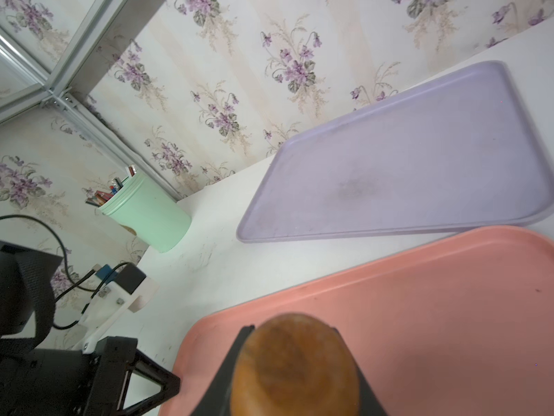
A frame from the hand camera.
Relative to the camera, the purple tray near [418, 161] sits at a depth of 0.28 metres.
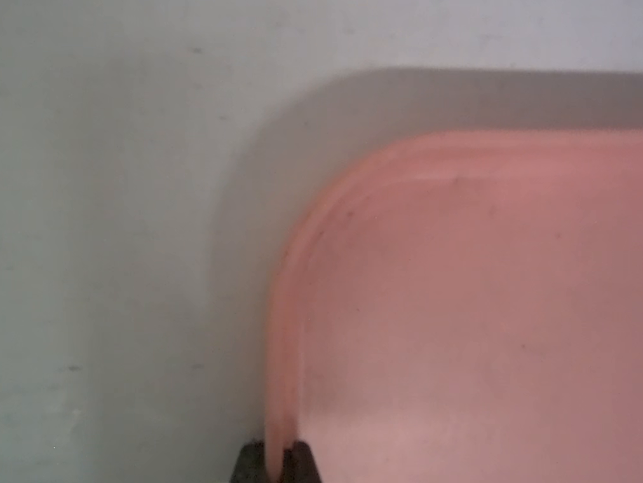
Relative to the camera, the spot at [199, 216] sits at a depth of 0.08 metres.
